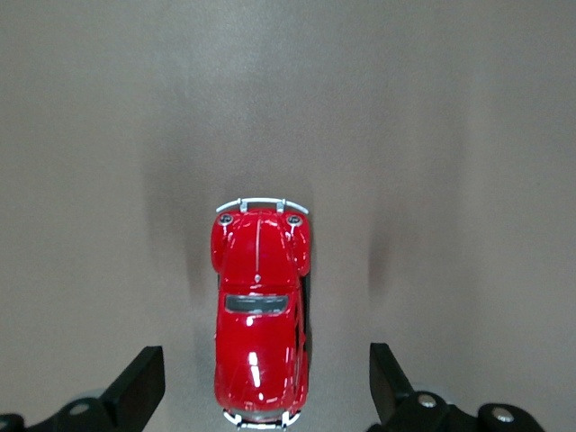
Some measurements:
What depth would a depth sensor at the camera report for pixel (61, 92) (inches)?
6.6
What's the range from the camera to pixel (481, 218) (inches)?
6.8
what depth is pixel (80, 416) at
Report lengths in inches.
4.0
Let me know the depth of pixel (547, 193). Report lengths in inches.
6.7
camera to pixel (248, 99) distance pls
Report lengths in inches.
6.6
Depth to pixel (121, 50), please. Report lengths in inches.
6.5
